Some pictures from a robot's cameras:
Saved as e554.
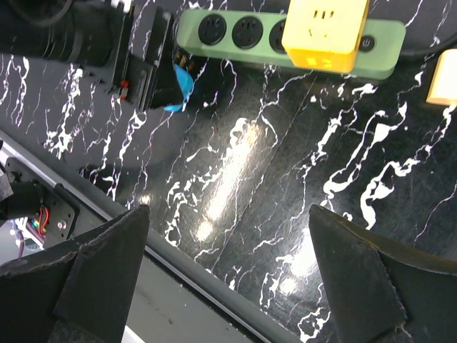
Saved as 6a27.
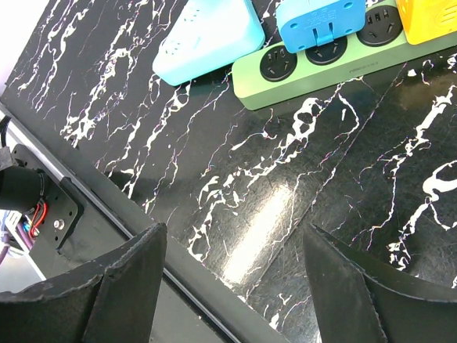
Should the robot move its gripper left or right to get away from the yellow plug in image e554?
left
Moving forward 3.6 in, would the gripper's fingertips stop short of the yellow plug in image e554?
yes
